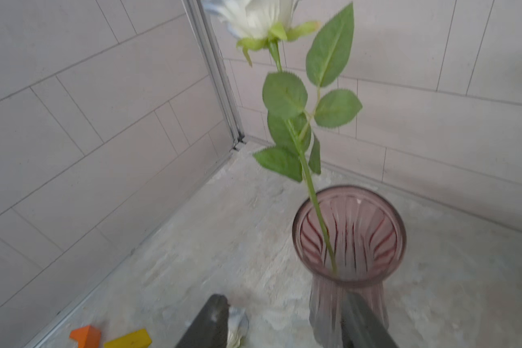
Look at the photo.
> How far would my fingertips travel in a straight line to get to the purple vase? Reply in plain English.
Looks like 19.4 centimeters.
